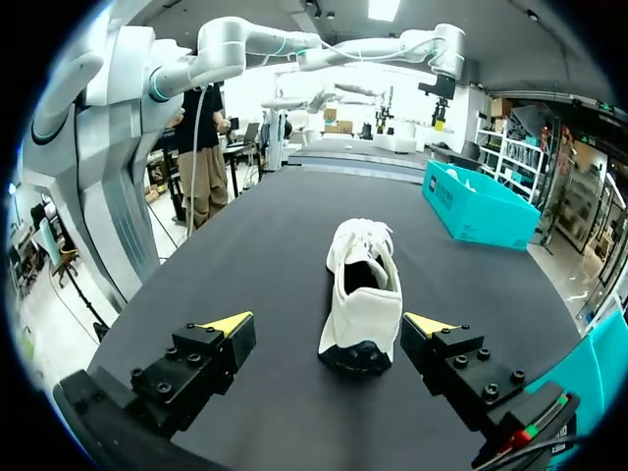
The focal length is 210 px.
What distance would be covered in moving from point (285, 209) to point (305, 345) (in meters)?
0.405

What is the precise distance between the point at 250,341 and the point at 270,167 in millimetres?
2333

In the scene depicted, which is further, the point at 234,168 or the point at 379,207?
the point at 234,168

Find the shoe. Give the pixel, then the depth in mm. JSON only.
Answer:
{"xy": [362, 295], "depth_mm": 162}

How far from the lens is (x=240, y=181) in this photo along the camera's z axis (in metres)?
3.127

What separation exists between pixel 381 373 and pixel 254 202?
56.2cm

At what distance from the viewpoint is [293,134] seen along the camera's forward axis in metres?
4.017

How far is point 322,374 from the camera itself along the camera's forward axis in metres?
0.204

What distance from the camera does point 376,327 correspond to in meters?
0.165

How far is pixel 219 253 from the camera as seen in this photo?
0.380 meters

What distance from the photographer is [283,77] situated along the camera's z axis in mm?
1631

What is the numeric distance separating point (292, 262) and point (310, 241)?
0.075 metres

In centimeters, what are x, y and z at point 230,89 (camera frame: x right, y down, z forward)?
(-266.3, -407.1, 394.2)

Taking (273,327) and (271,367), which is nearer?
(271,367)

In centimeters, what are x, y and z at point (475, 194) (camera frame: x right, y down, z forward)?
(34.3, -11.0, 38.8)

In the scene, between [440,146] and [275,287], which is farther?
[440,146]

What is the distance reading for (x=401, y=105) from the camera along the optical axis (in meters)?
3.771

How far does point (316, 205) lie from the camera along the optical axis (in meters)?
0.590
